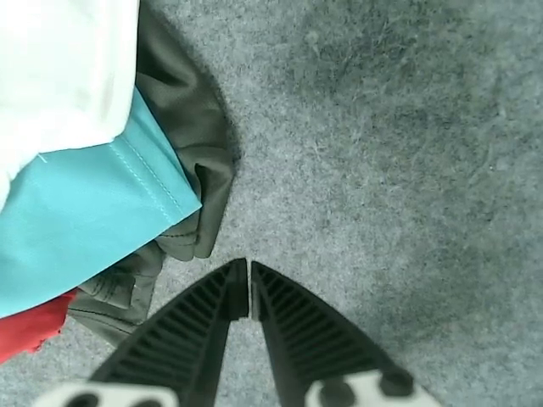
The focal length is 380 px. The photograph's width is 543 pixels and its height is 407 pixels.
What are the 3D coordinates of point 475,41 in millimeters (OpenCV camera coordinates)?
(107, -84, 199)

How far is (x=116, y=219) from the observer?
0.554 ft

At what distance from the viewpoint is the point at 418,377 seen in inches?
9.91

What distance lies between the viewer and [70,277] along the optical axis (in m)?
0.168

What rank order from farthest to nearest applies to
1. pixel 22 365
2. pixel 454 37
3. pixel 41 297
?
1. pixel 22 365
2. pixel 454 37
3. pixel 41 297

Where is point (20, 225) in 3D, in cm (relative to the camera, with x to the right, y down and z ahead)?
(-10.2, 0.8, 15.7)

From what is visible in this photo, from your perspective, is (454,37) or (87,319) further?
(87,319)

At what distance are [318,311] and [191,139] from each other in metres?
0.115

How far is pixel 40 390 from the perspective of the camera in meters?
0.266

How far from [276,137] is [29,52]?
4.71 inches

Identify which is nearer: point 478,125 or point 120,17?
point 120,17

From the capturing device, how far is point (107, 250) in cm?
17.1

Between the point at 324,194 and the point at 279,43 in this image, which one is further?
the point at 324,194

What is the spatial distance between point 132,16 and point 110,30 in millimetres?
13

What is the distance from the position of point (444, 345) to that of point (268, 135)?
174 mm

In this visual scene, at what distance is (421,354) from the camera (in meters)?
0.248

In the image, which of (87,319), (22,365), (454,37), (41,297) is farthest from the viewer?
(22,365)

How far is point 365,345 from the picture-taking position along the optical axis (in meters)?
0.089

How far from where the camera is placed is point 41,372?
0.262m

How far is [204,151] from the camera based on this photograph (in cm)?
18.7

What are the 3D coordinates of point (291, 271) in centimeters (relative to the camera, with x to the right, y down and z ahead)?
(1.3, 4.1, 23.5)

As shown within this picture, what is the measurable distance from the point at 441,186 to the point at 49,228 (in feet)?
0.656

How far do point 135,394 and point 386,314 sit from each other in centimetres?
19.7
